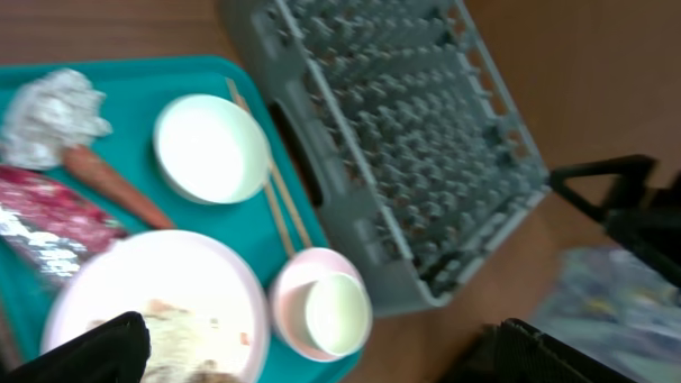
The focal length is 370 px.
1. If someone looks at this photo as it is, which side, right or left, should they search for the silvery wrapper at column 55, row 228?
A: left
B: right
A
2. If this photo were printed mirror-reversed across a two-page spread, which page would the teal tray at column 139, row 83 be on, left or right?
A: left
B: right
B
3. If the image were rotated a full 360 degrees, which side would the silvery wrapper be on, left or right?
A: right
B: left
B
